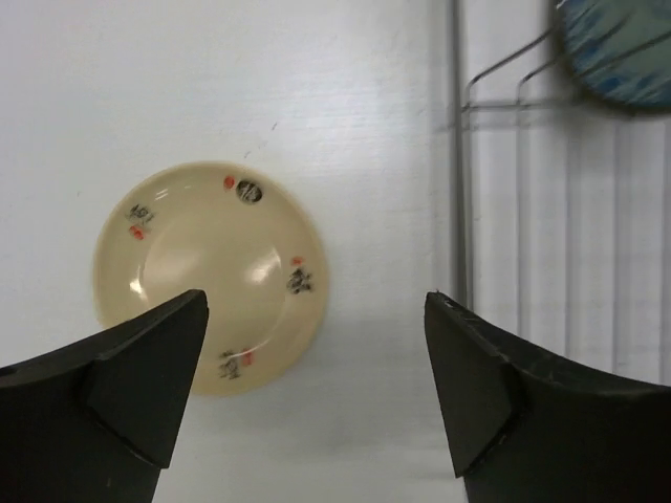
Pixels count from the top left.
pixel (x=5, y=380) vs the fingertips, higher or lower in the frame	lower
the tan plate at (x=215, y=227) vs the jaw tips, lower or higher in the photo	higher
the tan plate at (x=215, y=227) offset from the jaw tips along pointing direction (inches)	4.3
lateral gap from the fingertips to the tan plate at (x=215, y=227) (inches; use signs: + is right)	-2.8
